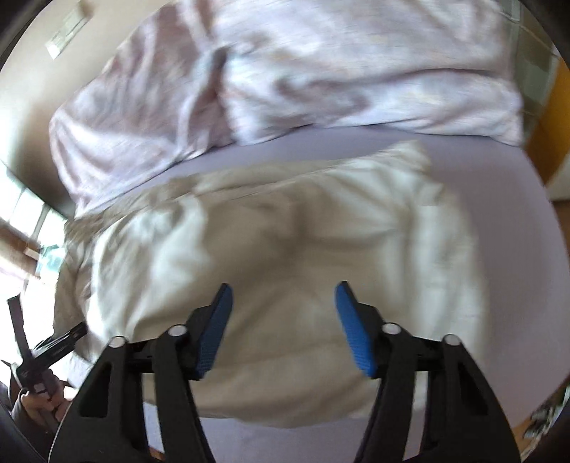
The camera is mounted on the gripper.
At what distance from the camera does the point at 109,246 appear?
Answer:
0.173 m
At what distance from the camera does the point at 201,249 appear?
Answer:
0.155 m
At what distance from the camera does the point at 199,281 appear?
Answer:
0.149 m
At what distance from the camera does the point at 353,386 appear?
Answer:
0.098 m
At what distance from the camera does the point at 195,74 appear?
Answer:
0.248 m
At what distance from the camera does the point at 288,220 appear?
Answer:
0.185 m
